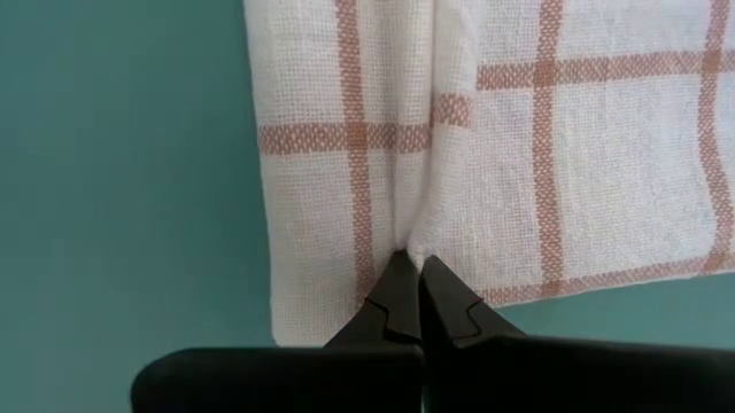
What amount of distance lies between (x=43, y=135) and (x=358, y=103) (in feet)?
0.284

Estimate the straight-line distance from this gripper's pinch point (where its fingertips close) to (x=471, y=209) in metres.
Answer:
0.028

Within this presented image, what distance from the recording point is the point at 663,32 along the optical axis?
0.376 feet

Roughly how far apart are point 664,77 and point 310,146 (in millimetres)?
114

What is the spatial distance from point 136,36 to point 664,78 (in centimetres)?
15.8

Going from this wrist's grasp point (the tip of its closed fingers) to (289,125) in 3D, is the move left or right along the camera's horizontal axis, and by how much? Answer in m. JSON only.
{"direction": "left", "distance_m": 0.033}

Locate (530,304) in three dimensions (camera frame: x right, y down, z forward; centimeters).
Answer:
(5.3, 3.2, 12.4)

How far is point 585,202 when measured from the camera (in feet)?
0.390

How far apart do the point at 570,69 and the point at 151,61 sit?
4.78 inches

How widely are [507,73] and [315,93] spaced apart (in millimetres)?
57

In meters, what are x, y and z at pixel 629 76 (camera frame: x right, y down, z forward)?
(0.082, -0.042, 0.116)

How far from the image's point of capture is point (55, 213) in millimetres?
103

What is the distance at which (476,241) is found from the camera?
0.116m

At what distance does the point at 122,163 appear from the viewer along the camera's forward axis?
0.104 meters

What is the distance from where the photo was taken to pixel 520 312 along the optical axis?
12.4 cm

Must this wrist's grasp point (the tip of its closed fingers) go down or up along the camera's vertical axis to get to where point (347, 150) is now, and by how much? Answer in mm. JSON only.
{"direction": "up", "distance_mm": 35}

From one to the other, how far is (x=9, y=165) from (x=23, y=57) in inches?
1.14

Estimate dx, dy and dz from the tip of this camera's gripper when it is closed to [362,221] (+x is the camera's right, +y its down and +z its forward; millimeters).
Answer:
(-13, -14, 3)

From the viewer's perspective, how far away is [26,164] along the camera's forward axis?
101mm

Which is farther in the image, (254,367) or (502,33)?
(502,33)

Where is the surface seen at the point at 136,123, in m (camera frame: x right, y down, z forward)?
(-0.065, -0.024, 0.103)

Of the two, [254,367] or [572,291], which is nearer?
[254,367]

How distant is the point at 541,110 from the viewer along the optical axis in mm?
114

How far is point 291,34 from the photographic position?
0.101 metres

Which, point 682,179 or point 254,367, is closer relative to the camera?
point 254,367
